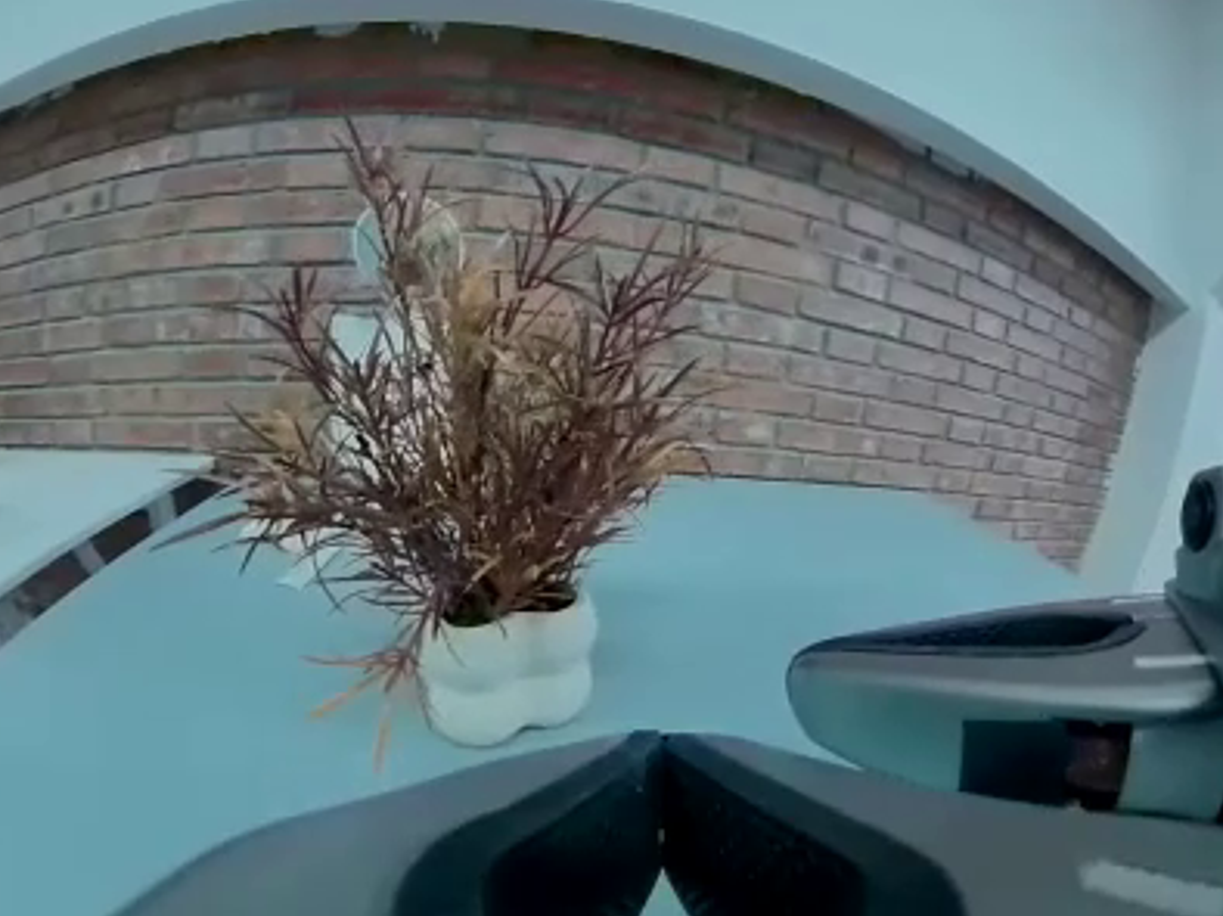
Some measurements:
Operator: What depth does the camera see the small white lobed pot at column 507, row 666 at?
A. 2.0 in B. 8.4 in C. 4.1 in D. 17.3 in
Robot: B.
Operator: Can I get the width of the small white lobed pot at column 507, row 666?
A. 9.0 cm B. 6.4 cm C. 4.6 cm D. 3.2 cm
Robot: A.
